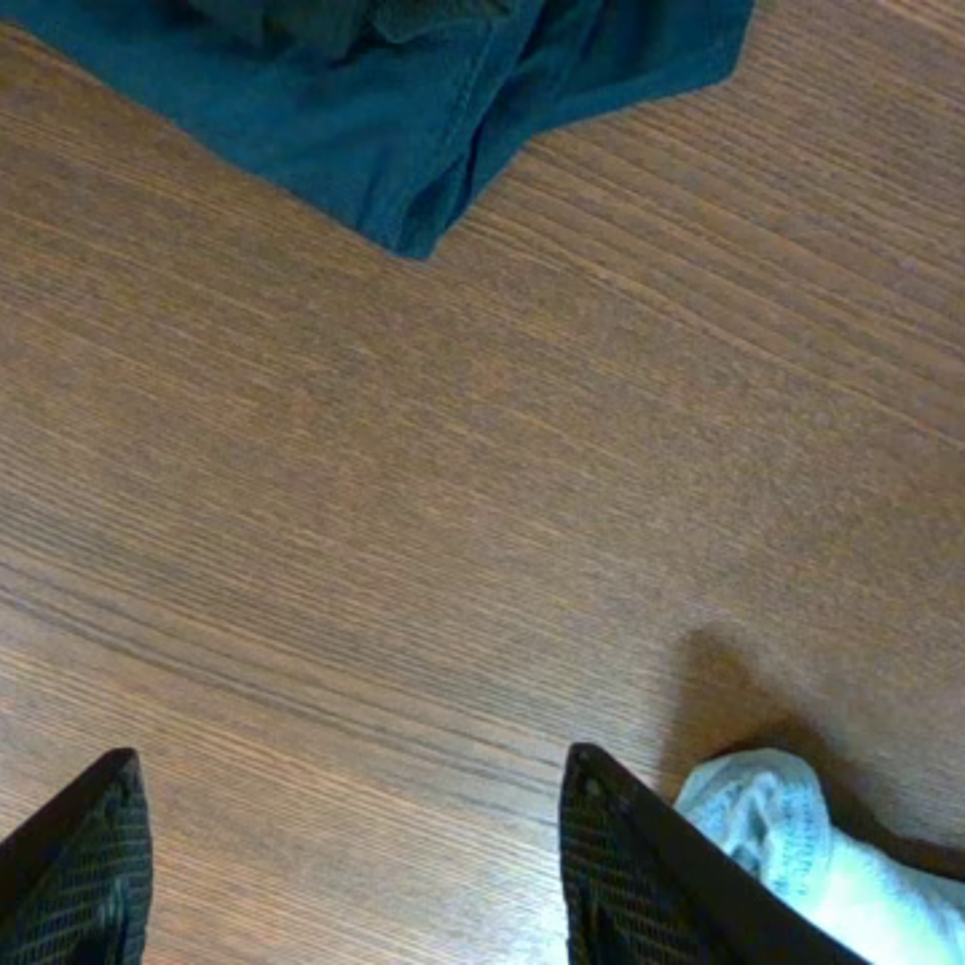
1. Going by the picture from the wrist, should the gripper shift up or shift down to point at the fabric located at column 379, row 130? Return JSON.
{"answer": "up"}
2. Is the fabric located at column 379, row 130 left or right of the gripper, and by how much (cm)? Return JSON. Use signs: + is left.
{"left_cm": -0.4}
